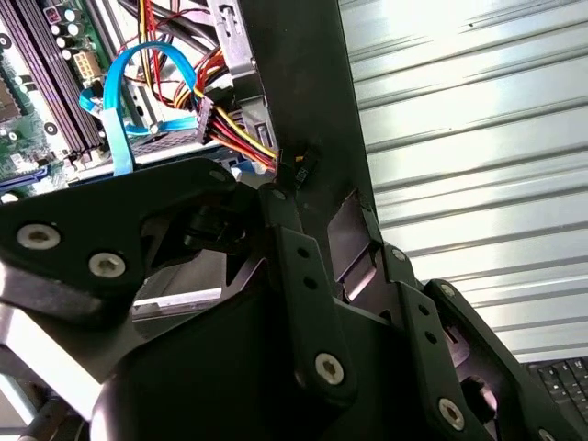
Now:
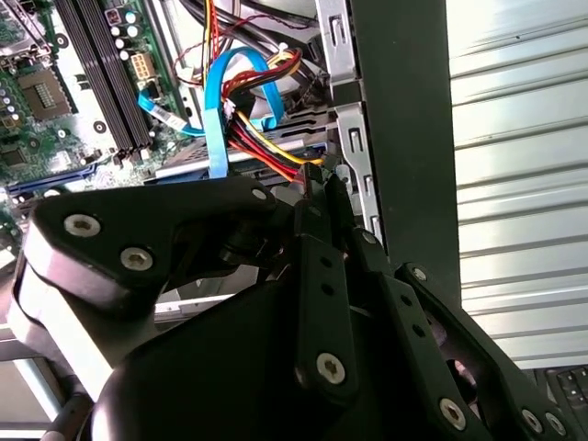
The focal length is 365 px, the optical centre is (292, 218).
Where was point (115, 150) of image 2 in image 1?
[68, 151]
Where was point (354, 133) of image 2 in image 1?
[260, 128]
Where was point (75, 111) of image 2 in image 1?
[25, 113]
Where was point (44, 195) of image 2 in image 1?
[2, 200]
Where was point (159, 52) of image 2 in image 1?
[104, 51]
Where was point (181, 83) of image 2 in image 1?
[129, 81]
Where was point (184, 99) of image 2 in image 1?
[134, 98]
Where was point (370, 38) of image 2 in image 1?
[261, 26]
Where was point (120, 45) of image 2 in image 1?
[62, 44]
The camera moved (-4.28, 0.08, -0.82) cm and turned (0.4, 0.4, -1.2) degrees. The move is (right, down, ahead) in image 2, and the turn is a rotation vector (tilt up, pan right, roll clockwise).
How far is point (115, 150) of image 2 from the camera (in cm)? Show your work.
Match in image 1: (68, 151)
Lens distortion: small
Without the rotation = (68, 151) rotated by (-0.4, -0.4, 1.2) degrees = (66, 149)
Parallax in x = 66 − 115 = -49 px
Pixels from centre = 66 − 292 = -226 px
Depth = (focal length × move right − pixels from centre × move ahead) ÷ parallax = (365 × (-4.28) − (-226) × (-0.82)) ÷ (-49) = (-1562.2 − 185.32) ÷ (-49) = -1747.52 ÷ (-49) = 35.7 cm
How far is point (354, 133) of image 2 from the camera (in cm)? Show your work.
Match in image 1: (260, 128)
Lens distortion: small
Without the rotation = (260, 128) rotated by (-0.4, -0.4, 1.2) degrees = (259, 130)
Parallax in x = 259 − 354 = -95 px
Pixels from centre = 259 − 292 = -33 px
Depth = (focal length × move right − pixels from centre × move ahead) ÷ parallax = (365 × (-4.28) − (-33) × (-0.82)) ÷ (-95) = (-1562.2 − 27.06) ÷ (-95) = -1589.26 ÷ (-95) = 16.7 cm
